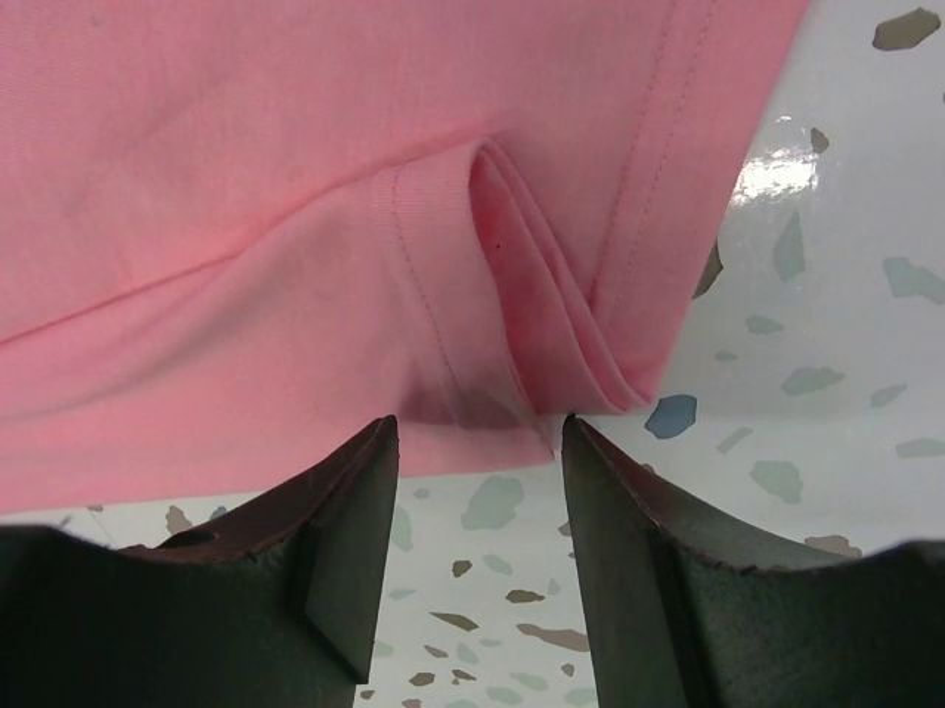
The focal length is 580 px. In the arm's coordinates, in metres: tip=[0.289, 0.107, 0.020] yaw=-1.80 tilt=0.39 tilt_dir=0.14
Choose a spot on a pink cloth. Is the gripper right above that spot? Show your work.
Pink cloth: pixel (297, 220)
Where the gripper would land: (482, 418)
Gap right in the image ≈ -0.042 m
Gap up in the image ≈ 0.053 m
Image right, in the arm's axes = (cos(yaw), sin(yaw)) = (cos(-1.80), sin(-1.80)) = (-0.227, -0.974)
Image up, in the arm's axes = (-sin(yaw), cos(yaw)) = (0.974, -0.227)
Move = gap right × image right + gap up × image up = -0.042 × (-0.227, -0.974) + 0.053 × (0.974, -0.227) = (0.061, 0.029) m
Target = tip + move = (0.289, 0.107) + (0.061, 0.029) = (0.350, 0.136) m
Distance to move = √(0.061² + 0.029²) = 0.068 m
Lined up (within 0.02 m)? 0.068 ≥ 0.02, so no
